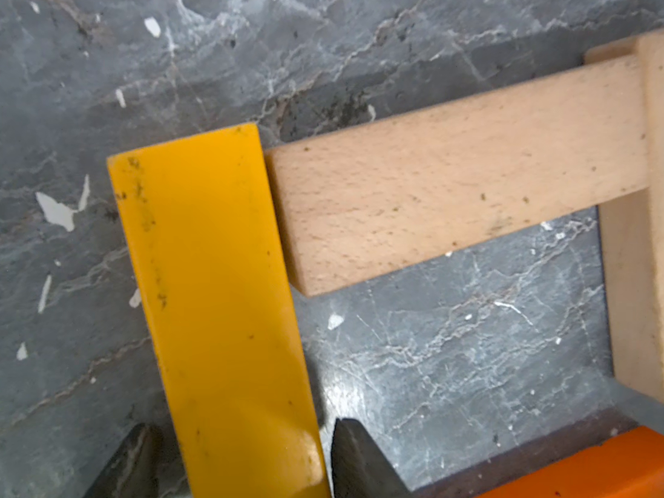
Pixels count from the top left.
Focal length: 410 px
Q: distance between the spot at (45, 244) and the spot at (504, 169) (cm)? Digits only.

10.1

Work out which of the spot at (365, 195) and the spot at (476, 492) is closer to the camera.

spot at (365, 195)

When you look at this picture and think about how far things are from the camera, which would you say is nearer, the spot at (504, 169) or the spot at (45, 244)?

spot at (45, 244)

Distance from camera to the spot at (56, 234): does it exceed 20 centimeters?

No

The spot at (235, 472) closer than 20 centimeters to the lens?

Yes

